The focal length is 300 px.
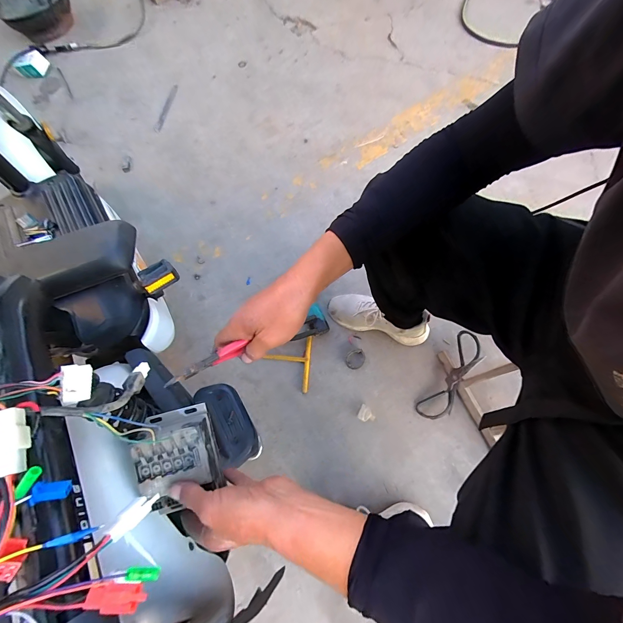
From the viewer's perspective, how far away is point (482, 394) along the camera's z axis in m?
0.774

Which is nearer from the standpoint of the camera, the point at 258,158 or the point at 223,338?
the point at 223,338

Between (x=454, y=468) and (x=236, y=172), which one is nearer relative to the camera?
(x=454, y=468)

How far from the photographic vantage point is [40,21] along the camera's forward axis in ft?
3.869

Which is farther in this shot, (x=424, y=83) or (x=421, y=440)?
(x=424, y=83)

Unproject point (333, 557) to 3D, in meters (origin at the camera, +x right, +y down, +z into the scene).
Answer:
(0.019, 0.206, 0.249)

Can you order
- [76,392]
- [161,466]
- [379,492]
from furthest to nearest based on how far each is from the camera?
[379,492]
[161,466]
[76,392]

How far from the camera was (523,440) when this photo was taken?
1.170ft

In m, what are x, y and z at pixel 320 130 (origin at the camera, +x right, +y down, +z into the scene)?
(0.036, -0.688, 1.128)

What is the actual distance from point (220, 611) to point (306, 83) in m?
1.578

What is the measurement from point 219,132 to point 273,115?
21.7 cm

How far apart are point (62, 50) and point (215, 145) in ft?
2.853

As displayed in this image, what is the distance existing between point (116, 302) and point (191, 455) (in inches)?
12.26

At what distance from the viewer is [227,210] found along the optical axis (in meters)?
1.006

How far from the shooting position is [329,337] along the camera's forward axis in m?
0.837

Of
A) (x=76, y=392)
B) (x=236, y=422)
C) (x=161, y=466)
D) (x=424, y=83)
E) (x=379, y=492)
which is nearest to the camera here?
(x=76, y=392)

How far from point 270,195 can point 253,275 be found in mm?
307

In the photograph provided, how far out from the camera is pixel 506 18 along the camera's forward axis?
52.88 inches

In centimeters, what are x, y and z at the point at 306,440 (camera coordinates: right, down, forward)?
(-1.3, 33.0, 75.8)

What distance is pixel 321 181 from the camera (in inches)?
41.36

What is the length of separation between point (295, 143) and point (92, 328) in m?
0.971

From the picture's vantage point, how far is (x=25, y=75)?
3.886 feet

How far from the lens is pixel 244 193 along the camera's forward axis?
103.9 centimetres
